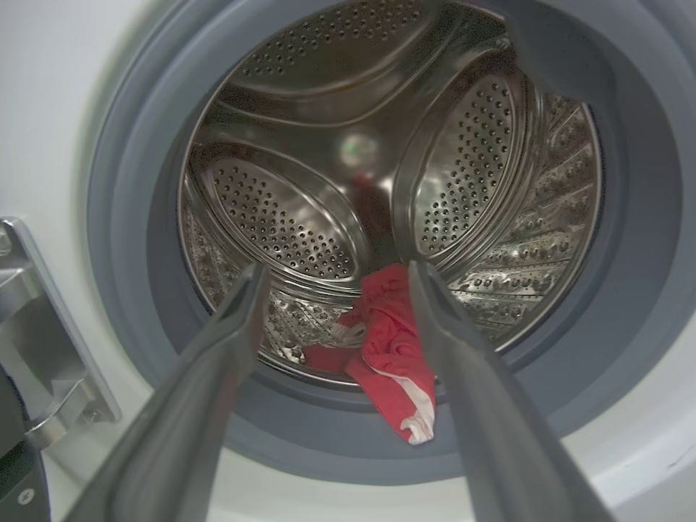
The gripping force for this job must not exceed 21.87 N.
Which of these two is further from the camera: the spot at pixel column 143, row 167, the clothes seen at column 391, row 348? The clothes seen at column 391, row 348.
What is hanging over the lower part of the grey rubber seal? A red garment with white parts.
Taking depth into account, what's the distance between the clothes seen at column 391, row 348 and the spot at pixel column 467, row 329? 317 mm.
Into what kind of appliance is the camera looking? A front-loading washing machine.
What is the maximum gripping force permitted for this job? 21.87 N.
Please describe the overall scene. The view looks through the round opening of a white front-loading washing machine into its perforated metal drum. A red and white piece of fabric lies at the bottom of the drum and drapes over the grey door seal. Two grey gripper fingers extend from the lower edge of the view towards the fabric.
